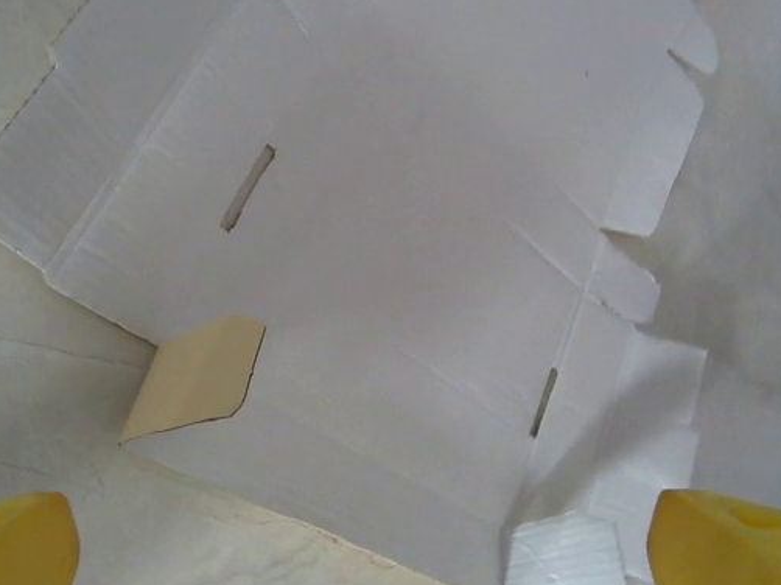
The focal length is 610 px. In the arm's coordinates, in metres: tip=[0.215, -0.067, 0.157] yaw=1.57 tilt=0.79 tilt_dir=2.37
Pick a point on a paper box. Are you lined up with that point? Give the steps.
Paper box: at (371, 145)
Going straight down, the gripper lands at: (133, 431)
Error right in the image ≈ 0.103 m
Error up in the image ≈ 0.116 m
Image right, in the arm's axes = (cos(yaw), sin(yaw)) = (cos(1.57), sin(1.57)) = (0.001, 1.000)
Image up, in the arm's axes = (-sin(yaw), cos(yaw)) = (-1.000, 0.001)
Move = error right × image right + error up × image up = 0.103 × (0.001, 1.000) + 0.116 × (-1.000, 0.001) = (-0.116, 0.103) m
Target = tip + move = (0.215, -0.067) + (-0.116, 0.103) = (0.099, 0.036) m
Distance to move = √((-0.116)² + 0.103²) = 0.155 m
Lined up (within 0.02 m)? 0.155 ≥ 0.02, so no
